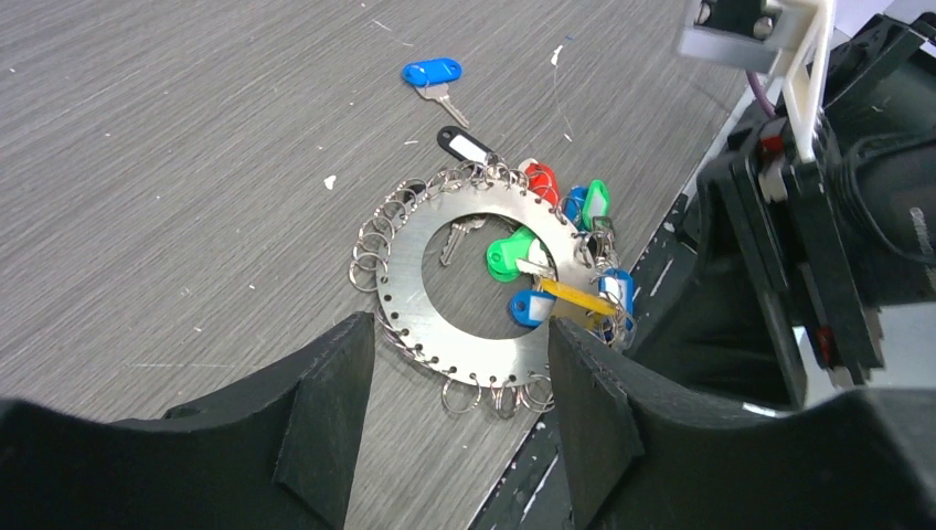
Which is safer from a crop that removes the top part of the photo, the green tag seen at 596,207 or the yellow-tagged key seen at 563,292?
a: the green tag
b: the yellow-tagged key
b: the yellow-tagged key
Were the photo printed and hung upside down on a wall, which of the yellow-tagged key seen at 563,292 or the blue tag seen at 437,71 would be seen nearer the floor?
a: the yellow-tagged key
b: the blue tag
b: the blue tag
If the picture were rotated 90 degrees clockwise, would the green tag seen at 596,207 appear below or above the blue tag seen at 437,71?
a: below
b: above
a: below
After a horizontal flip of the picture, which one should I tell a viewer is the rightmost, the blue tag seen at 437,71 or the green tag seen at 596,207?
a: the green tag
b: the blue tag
b: the blue tag
